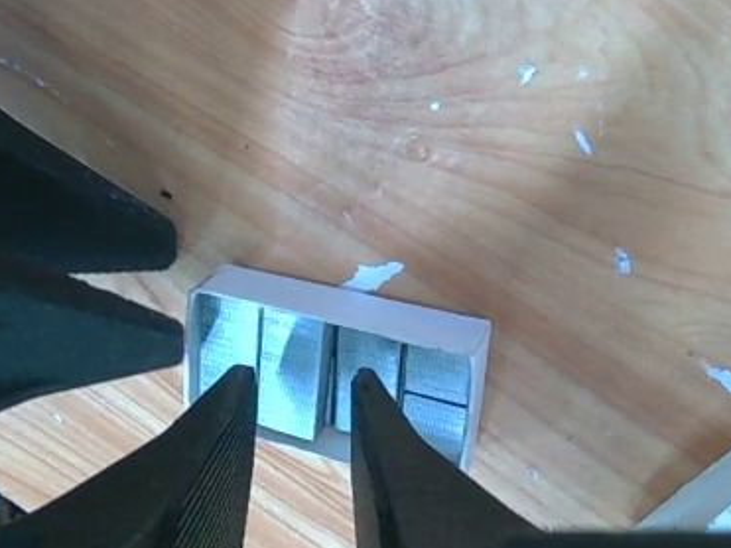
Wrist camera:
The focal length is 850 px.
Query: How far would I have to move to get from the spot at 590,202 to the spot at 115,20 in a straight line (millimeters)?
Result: About 93 mm.
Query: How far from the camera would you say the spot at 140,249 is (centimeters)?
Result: About 16.1 cm.
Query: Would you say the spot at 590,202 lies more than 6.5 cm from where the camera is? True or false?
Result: True.
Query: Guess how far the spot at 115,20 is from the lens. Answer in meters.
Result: About 0.158 m.
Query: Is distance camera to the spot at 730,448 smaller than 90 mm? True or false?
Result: False.
